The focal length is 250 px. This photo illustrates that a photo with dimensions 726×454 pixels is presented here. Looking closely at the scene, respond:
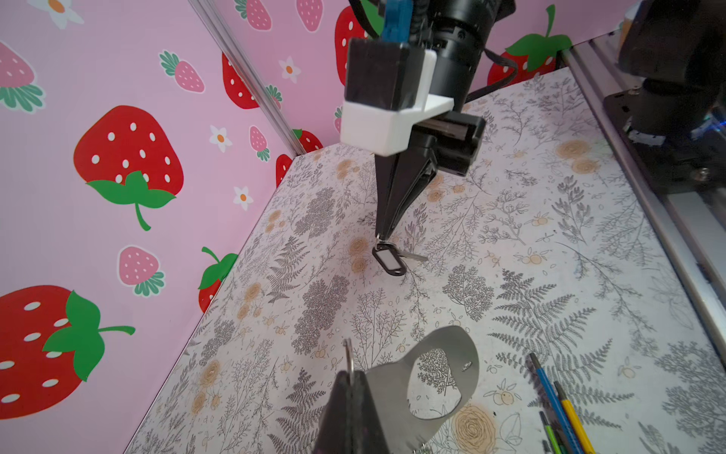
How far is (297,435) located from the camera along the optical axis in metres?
0.31

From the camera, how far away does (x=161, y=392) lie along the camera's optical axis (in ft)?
1.53

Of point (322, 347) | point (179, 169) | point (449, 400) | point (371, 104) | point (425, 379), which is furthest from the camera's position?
point (179, 169)

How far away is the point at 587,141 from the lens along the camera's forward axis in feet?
1.24

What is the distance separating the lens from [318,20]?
59.6 centimetres

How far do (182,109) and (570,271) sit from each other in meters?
0.77

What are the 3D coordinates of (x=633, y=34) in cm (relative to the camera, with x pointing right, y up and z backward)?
(30.4, 20.6, -27.4)

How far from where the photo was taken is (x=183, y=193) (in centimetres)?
57.2

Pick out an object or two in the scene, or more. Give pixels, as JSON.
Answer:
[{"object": "black key", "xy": [388, 260]}]

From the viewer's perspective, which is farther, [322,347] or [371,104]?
[322,347]

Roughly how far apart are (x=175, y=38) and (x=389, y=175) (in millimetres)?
693

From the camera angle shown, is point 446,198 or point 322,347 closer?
point 322,347

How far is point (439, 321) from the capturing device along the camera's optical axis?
31.8cm

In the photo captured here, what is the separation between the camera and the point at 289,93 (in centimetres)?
75.5

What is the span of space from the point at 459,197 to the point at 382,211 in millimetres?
258

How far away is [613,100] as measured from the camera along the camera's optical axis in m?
0.39

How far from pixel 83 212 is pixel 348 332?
1.598 ft

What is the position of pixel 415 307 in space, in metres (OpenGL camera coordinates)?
(0.086, -0.087, -0.344)
